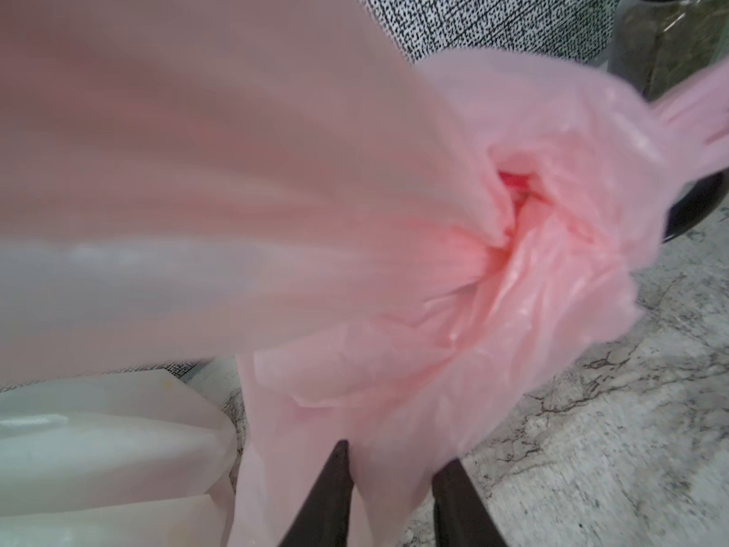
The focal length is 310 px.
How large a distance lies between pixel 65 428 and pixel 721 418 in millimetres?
393

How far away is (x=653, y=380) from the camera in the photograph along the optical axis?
0.16m

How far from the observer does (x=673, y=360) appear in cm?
15.6

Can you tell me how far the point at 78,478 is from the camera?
0.22 meters

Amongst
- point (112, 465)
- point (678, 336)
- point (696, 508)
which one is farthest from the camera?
point (112, 465)

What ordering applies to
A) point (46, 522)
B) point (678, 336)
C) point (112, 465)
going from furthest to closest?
1. point (112, 465)
2. point (46, 522)
3. point (678, 336)

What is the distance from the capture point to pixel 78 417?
0.755ft

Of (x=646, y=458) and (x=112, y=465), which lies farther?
(x=112, y=465)

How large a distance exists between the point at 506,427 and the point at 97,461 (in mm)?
280

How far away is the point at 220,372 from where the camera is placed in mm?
331

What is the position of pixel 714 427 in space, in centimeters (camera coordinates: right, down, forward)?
(17.7, 7.2, 13.9)

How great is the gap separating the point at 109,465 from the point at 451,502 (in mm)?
271

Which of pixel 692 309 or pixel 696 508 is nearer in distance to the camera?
pixel 696 508

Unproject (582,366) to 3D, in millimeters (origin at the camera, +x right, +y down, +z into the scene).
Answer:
(134, 53, 176)

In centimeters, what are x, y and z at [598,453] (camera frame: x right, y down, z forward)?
(13.0, 9.3, 15.8)

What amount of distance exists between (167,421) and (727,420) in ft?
1.22

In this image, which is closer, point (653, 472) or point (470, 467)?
point (653, 472)

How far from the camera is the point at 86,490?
8.57 inches

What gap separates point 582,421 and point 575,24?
302 millimetres

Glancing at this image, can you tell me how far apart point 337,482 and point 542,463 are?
161 millimetres

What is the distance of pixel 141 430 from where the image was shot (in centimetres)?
24.3

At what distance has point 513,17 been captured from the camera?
24.3 cm

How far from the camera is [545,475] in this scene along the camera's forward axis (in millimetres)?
166
